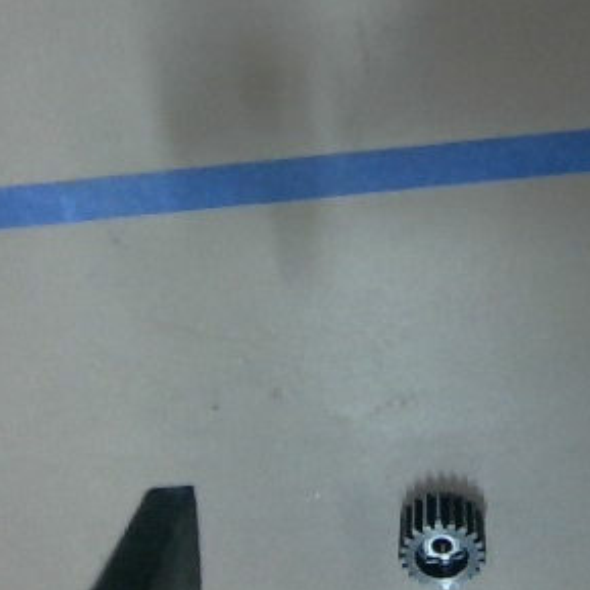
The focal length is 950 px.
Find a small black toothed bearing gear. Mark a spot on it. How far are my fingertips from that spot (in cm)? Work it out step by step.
Where the fingertips would meet: pixel (481, 502), depth ≈ 16.0 cm
Small black toothed bearing gear: pixel (439, 537), depth ≈ 23.4 cm
Ahead = object depth - fingertip depth = 23.4 - 16.0 = 7.4 cm
Right of the fingertips ≈ -0.4 cm
Down from the fingertips ≈ 3.5 cm
Straight-line distance = √(ahead² + right² + down²) = √(7.4² + (-0.4)² + 3.5²) = 8.2 cm
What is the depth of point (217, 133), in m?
0.20
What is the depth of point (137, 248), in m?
0.21
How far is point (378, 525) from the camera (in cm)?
24.0
